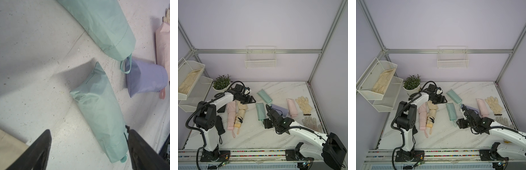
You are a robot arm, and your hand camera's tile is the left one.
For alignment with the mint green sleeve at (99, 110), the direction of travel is right.
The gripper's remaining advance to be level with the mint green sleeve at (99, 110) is 6.1 centimeters.
